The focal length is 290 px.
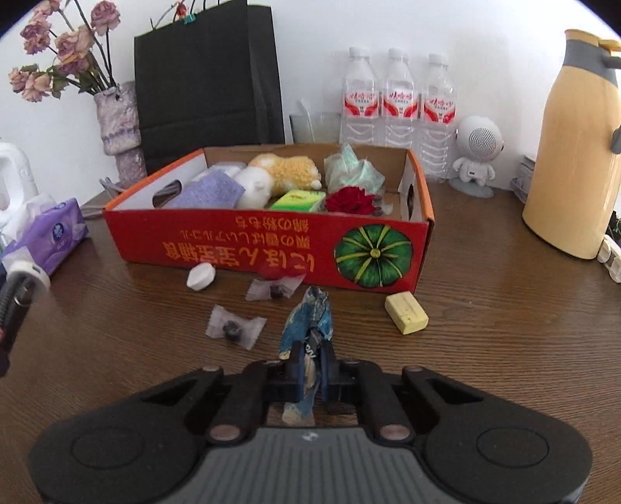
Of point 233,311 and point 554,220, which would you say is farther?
point 554,220

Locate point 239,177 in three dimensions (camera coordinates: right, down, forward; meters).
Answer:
(-0.091, -0.129, 0.341)

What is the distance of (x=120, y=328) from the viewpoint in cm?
21.3

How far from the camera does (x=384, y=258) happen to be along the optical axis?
0.210 m

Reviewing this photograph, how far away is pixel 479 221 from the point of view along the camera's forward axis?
0.331m

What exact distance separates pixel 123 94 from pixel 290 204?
442 mm

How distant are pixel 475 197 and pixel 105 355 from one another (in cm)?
51.7

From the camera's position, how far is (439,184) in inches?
17.09

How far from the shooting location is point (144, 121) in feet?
1.338

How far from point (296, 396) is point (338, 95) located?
489mm

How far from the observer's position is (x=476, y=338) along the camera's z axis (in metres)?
0.190

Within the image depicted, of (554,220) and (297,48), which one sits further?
(297,48)

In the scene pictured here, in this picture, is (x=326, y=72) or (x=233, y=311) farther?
(x=326, y=72)

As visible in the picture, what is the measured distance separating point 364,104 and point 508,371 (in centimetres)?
40.3

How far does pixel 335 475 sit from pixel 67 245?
1.523ft

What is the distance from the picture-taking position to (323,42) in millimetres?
366

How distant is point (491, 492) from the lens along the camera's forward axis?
0.033 meters

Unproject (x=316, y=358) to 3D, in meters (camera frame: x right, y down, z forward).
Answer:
(0.002, 0.036, 0.127)

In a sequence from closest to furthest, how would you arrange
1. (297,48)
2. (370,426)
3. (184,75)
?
(370,426)
(184,75)
(297,48)

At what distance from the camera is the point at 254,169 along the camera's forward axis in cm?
35.3

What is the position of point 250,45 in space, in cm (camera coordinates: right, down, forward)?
(-8.7, -33.2, 30.4)

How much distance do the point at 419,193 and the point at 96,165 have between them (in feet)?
2.763

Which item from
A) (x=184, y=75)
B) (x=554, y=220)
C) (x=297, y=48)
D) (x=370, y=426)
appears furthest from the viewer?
(x=297, y=48)
